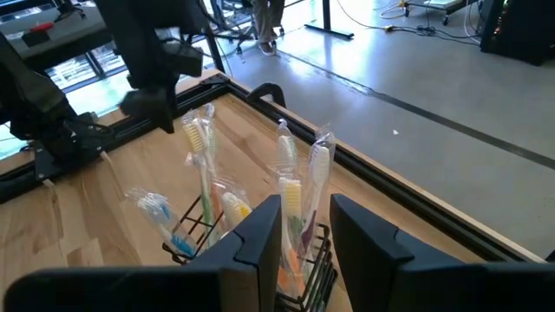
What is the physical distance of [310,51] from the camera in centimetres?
295.9

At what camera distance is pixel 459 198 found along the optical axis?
1374mm

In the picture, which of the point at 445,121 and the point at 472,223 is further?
the point at 445,121

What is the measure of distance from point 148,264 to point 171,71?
27.1 centimetres

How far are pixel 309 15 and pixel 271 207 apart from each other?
391.2cm

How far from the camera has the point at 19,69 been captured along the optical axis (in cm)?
45.7

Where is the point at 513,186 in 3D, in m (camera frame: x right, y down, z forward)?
(1.135, 0.154, 1.370)

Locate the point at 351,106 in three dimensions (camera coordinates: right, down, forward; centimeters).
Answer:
(51.7, -37.2, 212.0)

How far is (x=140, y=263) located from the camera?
377 mm

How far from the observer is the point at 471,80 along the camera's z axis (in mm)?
2111

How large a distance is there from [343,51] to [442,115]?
1325 millimetres

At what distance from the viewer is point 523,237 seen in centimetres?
117.7

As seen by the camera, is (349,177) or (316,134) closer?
(349,177)

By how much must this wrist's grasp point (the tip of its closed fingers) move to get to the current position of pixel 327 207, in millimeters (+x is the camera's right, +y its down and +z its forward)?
(52, 55, 290)

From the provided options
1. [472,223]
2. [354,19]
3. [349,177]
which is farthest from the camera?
[354,19]

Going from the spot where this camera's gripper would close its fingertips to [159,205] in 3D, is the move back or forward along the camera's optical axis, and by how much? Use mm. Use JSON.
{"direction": "forward", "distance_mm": 86}

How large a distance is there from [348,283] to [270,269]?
0.090ft

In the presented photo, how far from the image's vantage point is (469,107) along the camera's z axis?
1.88 m

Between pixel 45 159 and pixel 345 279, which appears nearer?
pixel 345 279

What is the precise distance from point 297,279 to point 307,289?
1.0 centimetres

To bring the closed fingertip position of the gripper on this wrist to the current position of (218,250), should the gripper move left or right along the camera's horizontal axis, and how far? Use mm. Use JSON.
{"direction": "left", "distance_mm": 25}

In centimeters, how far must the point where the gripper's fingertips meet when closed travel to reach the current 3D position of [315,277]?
16.5

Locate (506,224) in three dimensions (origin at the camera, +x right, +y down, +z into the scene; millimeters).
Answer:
(988, 304, 1234)

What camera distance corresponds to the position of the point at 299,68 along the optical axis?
2713mm

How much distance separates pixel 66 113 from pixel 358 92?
6.661ft

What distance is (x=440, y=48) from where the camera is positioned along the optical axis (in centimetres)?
255.1

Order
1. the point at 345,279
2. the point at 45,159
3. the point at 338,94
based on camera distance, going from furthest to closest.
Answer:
the point at 338,94, the point at 45,159, the point at 345,279
